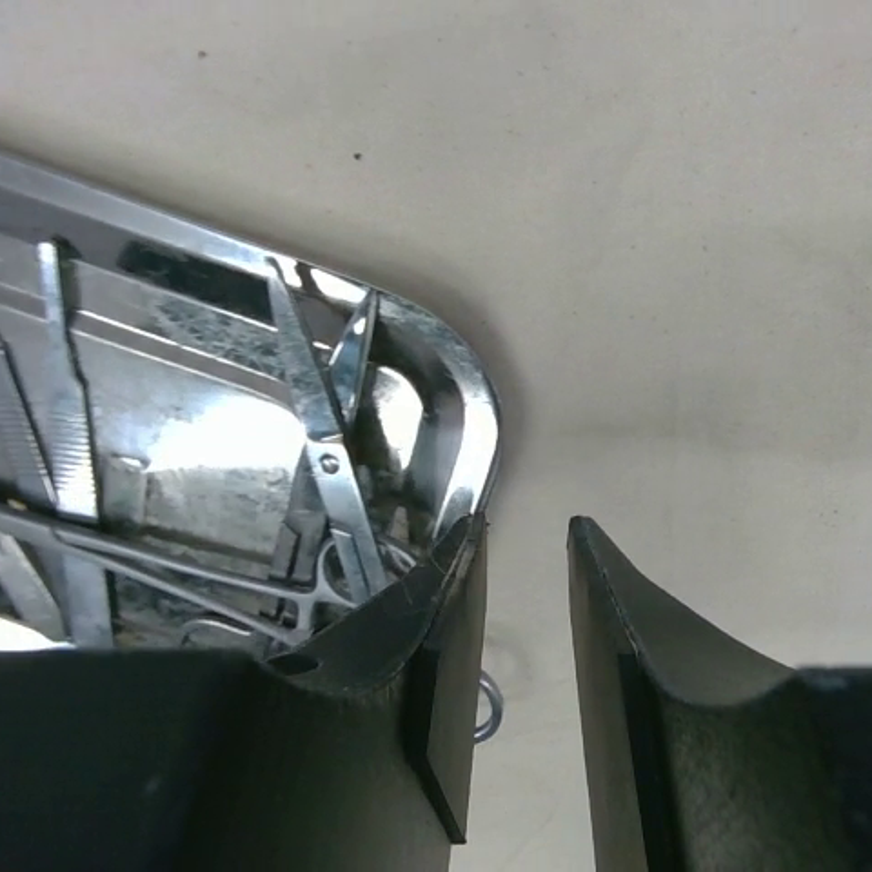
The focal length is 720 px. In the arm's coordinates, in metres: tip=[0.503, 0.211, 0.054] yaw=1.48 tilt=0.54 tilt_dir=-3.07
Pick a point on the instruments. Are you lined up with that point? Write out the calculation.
Instruments: at (320, 464)
Where the gripper would land: (538, 478)
Offset right in the image ≈ -0.053 m
Offset up in the image ≈ 0.004 m
Image right, in the arm's axes = (cos(yaw), sin(yaw)) = (cos(1.48), sin(1.48)) = (0.091, 0.996)
Image up, in the arm's axes = (-sin(yaw), cos(yaw)) = (-0.996, 0.091)
Move = offset right × image right + offset up × image up = -0.053 × (0.091, 0.996) + 0.004 × (-0.996, 0.091) = (-0.009, -0.052) m
Goal = tip + move = (0.503, 0.211) + (-0.009, -0.052) = (0.494, 0.159) m
Length of the move = √((-0.009)² + (-0.052)²) = 0.053 m
Lined up (within 0.02 m)? 0.053 ≥ 0.02, so no
